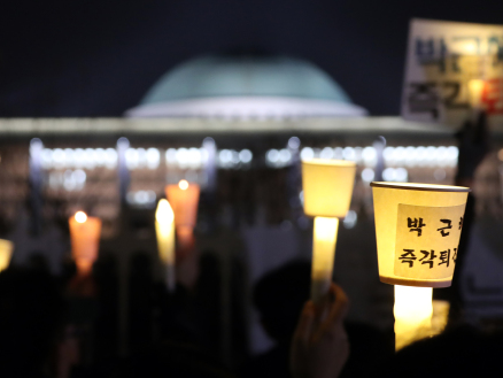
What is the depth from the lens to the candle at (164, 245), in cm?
292.4
